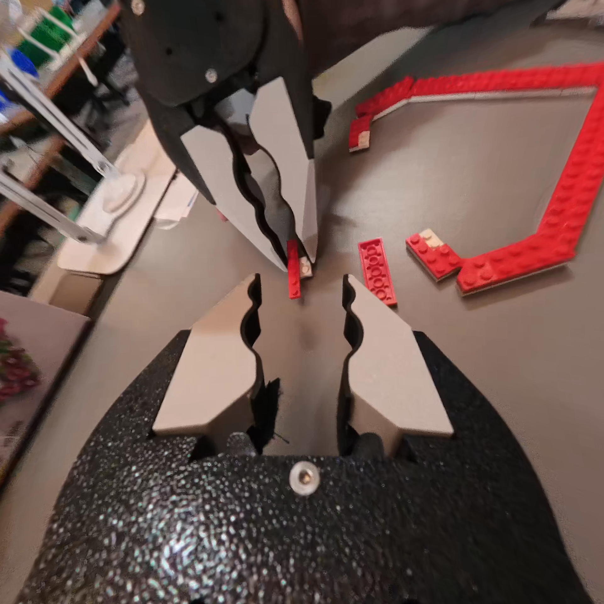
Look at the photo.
1. Relative to the camera, is the grey table located at (491,343) nearer than the loose red plate located at (377,271)? Write 1 for yes and 0 for no.
1
2. How far does the camera sit from the surface at (341,260)? Tell me briefly.
Maybe 178 millimetres.
3. Which has the lower depth value, the surface at (443,123) or the surface at (264,32)? Tell me briefly.
That would be the surface at (264,32).
4. between the surface at (302,192) and the surface at (342,141) which is further from camera
Tell me briefly.
The surface at (342,141), by depth.
5. What's the camera's distance to the surface at (377,200)? Tell me briefly.
It's roughly 185 millimetres from the lens.
6. Using depth, how far is the loose red plate located at (377,271) from the grey table located at (491,343)? Tell me briefly.
~70 millimetres
7. What's the depth of the surface at (374,177) in this frame? Tell me briefly.
The surface at (374,177) sits about 195 millimetres away.
